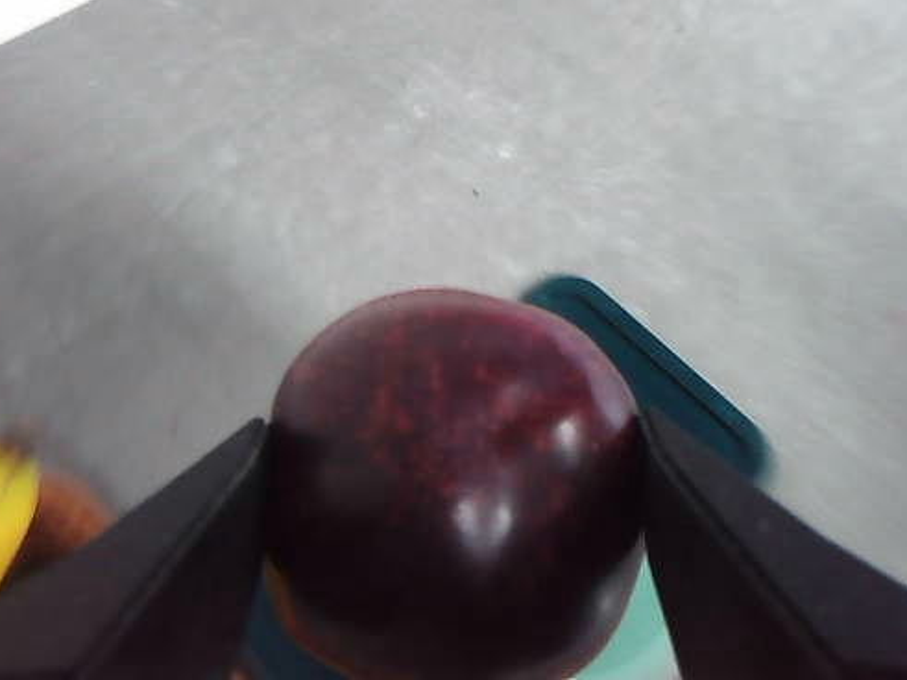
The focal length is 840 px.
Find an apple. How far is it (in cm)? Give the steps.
Pixel: (457, 457)
Opposite edges: (268, 485), (640, 485)
Span in the image = 640 − 268 = 372 px
Actual span ≈ 4.8 cm
Depth = focal length × actual span ÷ span in the image = 840 × 4.8 ÷ 372 = 10.8 cm
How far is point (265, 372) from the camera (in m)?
0.460
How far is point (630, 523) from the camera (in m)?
0.108
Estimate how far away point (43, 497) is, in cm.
35.7
